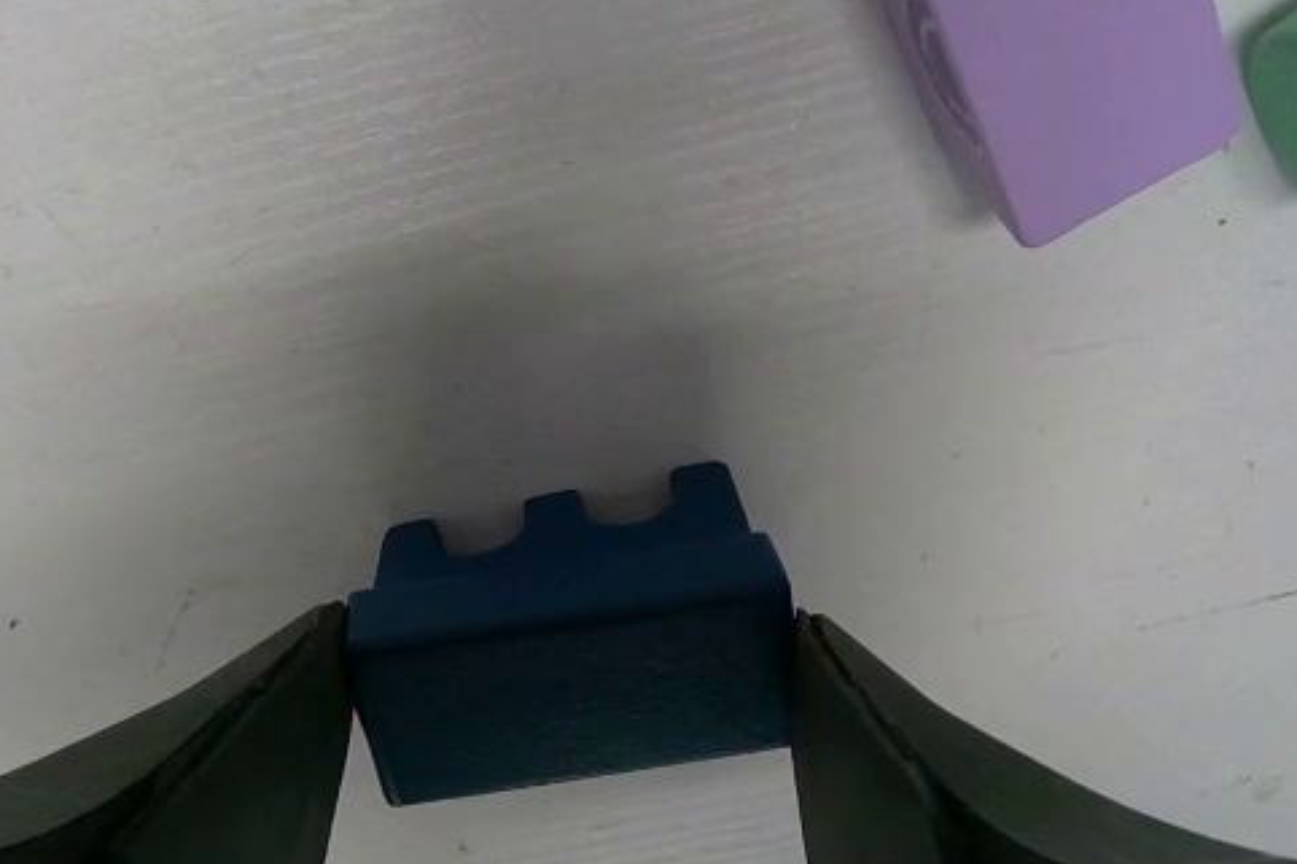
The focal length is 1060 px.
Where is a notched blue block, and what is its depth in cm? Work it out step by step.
Position in the image: (574, 652)
Opposite edges: (354, 677), (791, 595)
Apparent span = √((791 - 354)² + (677 - 595)²) = 445 px
Actual span ≈ 6.1 cm
Depth = focal length × actual span / apparent span = 1060 × 6.1 / 445 = 14.5 cm
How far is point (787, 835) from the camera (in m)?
0.227
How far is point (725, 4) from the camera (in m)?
0.140
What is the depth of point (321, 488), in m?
0.173
